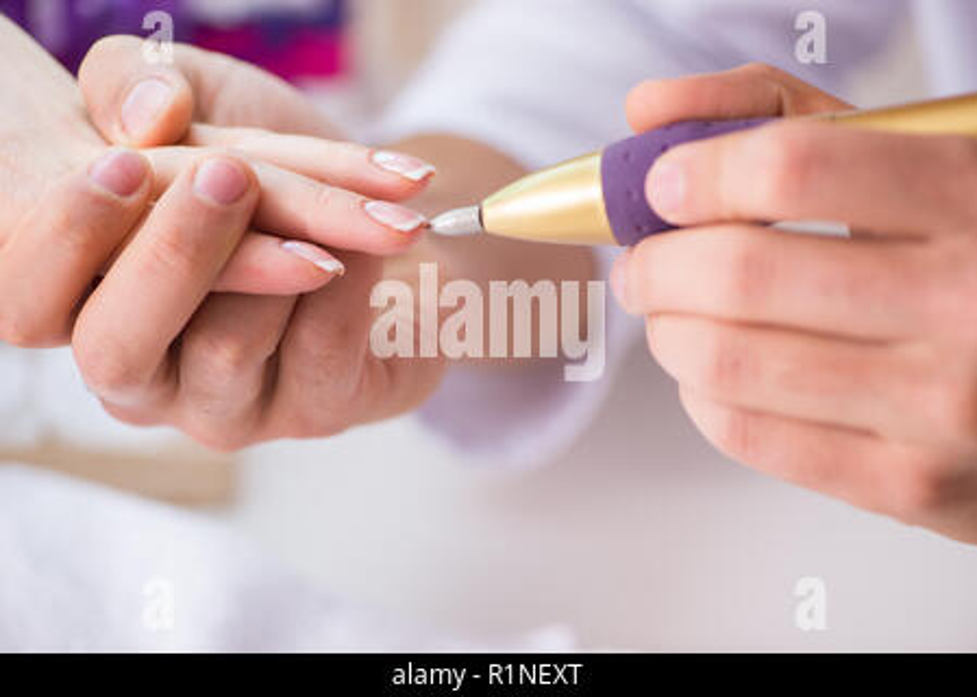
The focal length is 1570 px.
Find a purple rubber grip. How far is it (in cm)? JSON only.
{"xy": [636, 170], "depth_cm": 31.1}
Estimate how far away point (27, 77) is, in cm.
40.8
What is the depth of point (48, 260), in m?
0.367
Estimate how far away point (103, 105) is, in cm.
40.4
